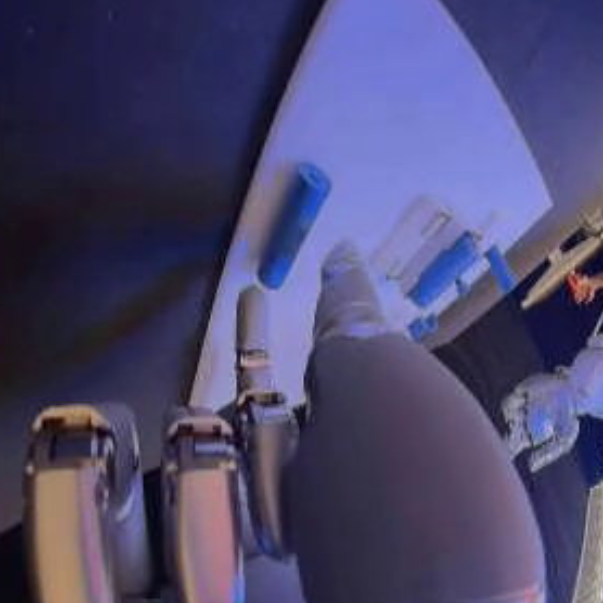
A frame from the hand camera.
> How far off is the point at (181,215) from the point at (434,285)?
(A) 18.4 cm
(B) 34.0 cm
(A)
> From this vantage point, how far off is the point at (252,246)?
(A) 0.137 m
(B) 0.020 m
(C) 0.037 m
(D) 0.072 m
(A)
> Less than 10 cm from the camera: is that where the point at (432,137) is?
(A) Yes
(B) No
(B)
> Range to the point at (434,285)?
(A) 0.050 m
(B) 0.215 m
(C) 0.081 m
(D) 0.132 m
(B)
